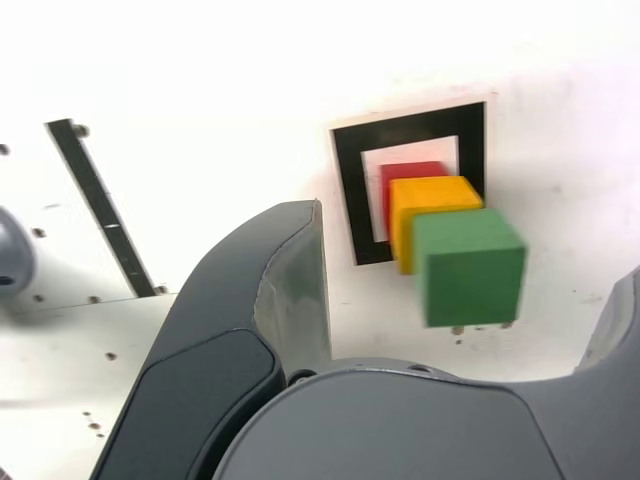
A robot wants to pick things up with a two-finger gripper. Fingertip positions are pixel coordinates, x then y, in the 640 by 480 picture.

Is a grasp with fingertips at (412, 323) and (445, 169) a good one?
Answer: Yes

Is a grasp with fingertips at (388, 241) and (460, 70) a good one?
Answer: No

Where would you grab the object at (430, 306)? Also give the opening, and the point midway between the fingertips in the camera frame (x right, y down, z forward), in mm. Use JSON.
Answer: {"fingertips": [[419, 313], [491, 177]], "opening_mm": 81, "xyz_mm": [67, 6, 193]}

